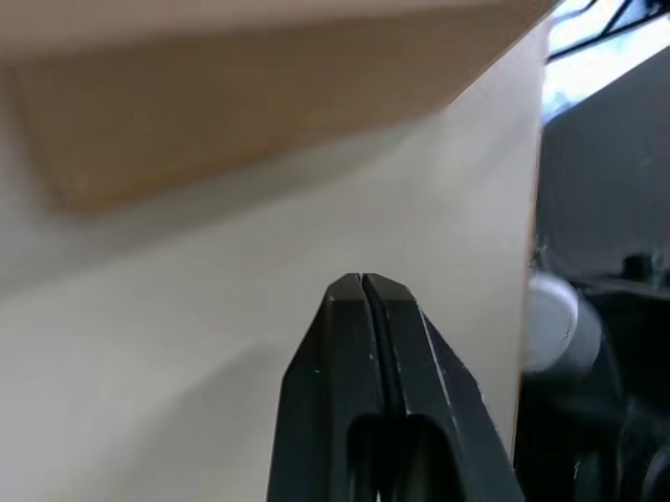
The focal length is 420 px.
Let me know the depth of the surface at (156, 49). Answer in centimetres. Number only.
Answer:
5.7
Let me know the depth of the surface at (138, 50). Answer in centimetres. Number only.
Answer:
5.6
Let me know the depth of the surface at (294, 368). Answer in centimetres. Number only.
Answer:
6.7
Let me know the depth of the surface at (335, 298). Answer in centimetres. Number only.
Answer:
7.8
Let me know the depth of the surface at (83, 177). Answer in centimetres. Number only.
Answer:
8.4
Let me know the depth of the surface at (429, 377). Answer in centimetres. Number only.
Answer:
6.3
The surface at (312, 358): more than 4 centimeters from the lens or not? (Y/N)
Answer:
Y.
